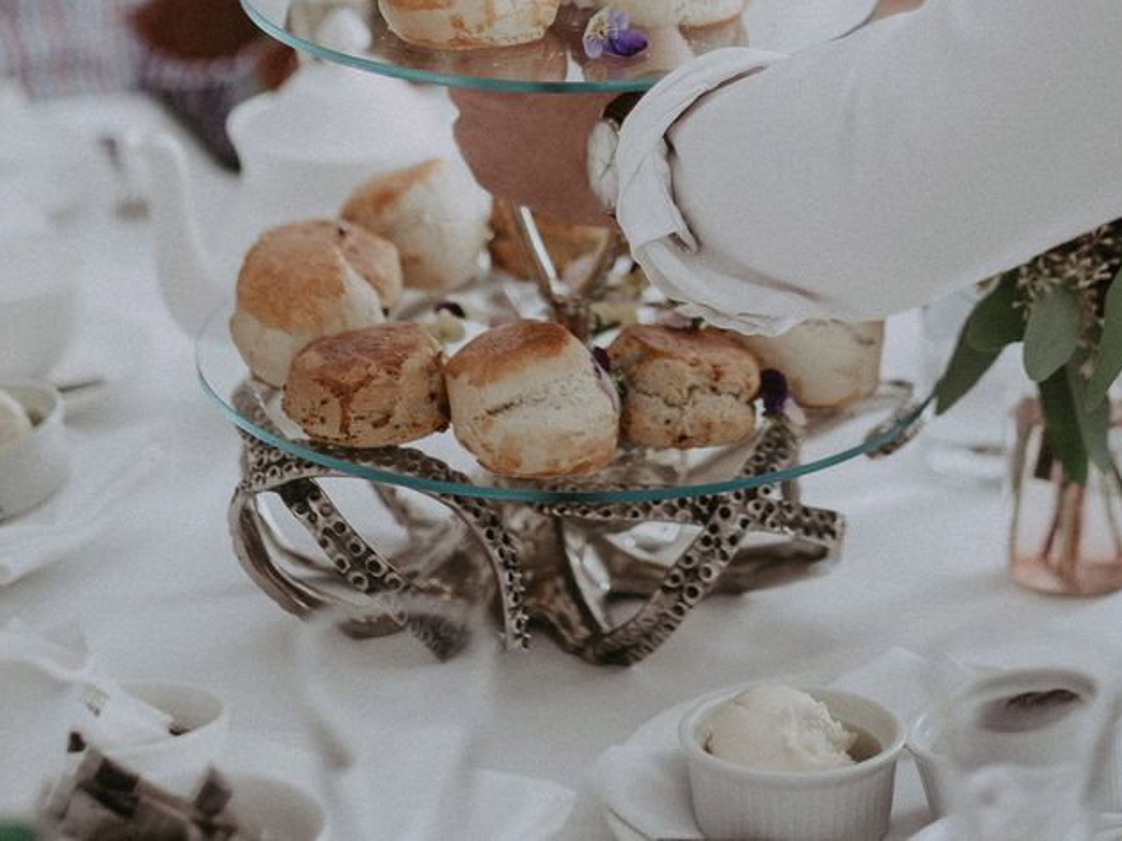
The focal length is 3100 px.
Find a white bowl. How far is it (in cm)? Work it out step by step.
Location: (1030, 746)
Opposite edges: (906, 744), (1119, 730)
Apparent size = sqrt((1119 - 906)**2 + (744 - 730)**2) = 213 px
Physical size ~ 5.9 cm
Distance from the camera = focal length * physical size / apparent size = 3100 * 5.9 / 213 = 85.9 cm
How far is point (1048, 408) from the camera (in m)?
1.162
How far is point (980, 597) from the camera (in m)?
1.186
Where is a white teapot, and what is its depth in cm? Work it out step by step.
Location: (284, 171)
Opposite edges: (157, 256), (426, 89)
Apparent size = sqrt((426 - 157)**2 + (256 - 89)**2) = 317 px
Physical size ~ 14.0 cm
Distance from the camera = focal length * physical size / apparent size = 3100 * 14.0 / 317 = 136.9 cm
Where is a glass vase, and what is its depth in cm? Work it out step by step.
Location: (1074, 510)
Opposite edges: (1074, 595), (1115, 385)
Apparent size = sqrt((1115 - 1074)**2 + (595 - 385)**2) = 214 px
Physical size ~ 8.2 cm
Distance from the camera = focal length * physical size / apparent size = 3100 * 8.2 / 214 = 118.8 cm
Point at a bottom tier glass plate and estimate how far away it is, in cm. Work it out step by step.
Location: (595, 487)
Opposite edges: (228, 417), (893, 444)
Apparent size = sqrt((893 - 228)**2 + (444 - 417)**2) = 666 px
Physical size ~ 23.9 cm
Distance from the camera = focal length * physical size / apparent size = 3100 * 23.9 / 666 = 111.2 cm
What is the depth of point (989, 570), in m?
1.206
